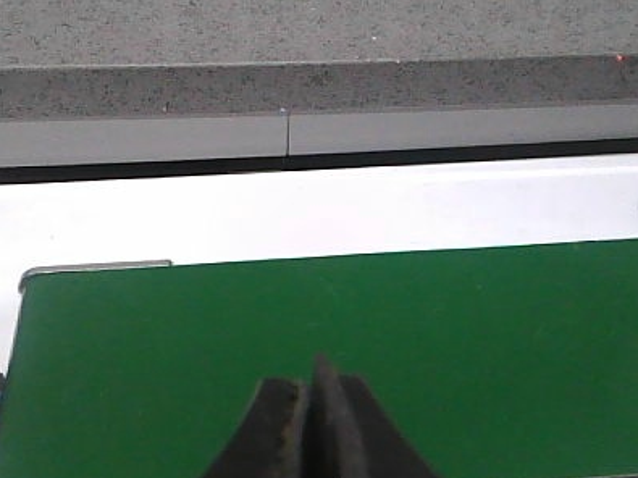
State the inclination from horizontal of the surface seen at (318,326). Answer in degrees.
1
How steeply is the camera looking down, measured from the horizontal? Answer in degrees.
42
